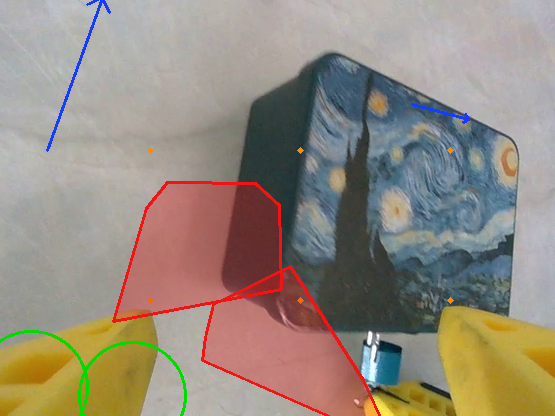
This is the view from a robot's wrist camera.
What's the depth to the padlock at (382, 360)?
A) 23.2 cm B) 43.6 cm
A
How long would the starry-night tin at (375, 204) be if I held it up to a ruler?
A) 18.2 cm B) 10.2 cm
A
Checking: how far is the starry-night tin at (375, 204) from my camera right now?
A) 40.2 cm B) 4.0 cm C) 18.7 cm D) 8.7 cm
C
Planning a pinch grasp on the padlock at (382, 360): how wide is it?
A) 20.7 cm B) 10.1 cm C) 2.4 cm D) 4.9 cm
C
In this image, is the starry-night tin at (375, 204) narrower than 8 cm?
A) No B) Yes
A
